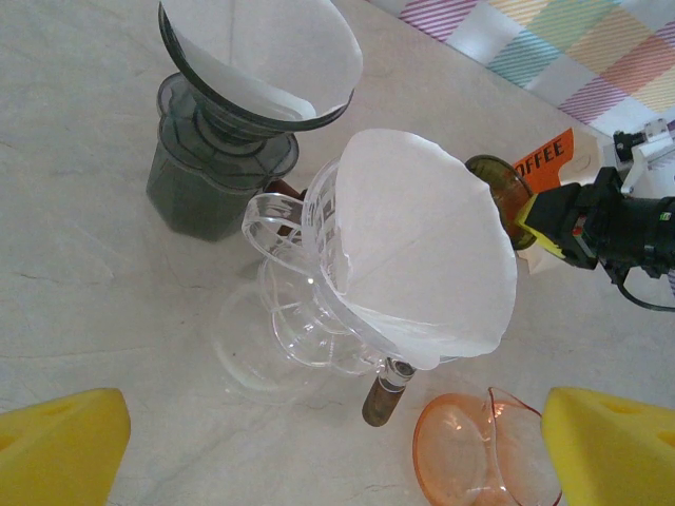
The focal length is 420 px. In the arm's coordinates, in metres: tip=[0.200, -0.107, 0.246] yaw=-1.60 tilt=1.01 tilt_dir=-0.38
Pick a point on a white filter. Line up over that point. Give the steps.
White filter: pixel (285, 60)
Spot straight below the gripper: (167, 443)
Gap right in the picture ≈ 0.007 m
Gap up in the picture ≈ 0.196 m
Picture right, in the arm's axes = (cos(yaw), sin(yaw)) = (cos(-1.60), sin(-1.60)) = (-0.029, -1.000)
Picture up, in the arm's axes = (-sin(yaw), cos(yaw)) = (1.000, -0.029)
Move = gap right × picture right + gap up × picture up = 0.007 × (-0.029, -1.000) + 0.196 × (1.000, -0.029) = (0.196, -0.013) m
New position = tip + move = (0.200, -0.107) + (0.196, -0.013) = (0.396, -0.120) m
Length of the move = √(0.196² + (-0.013)²) = 0.196 m
Lined up before moving (within 0.02 m)? 0.196 ≥ 0.02, so no
